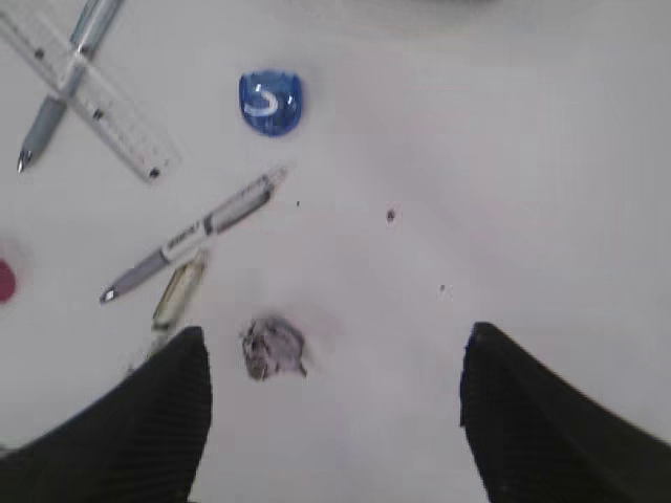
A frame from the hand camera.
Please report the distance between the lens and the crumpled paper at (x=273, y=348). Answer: 31.4 centimeters.
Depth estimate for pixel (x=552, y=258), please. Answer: 32.7 centimeters.
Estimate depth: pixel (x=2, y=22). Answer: 33.1 centimeters.
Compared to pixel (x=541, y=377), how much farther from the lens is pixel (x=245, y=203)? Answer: 23.5 centimeters.
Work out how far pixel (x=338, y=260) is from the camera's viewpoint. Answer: 33.5 centimeters.
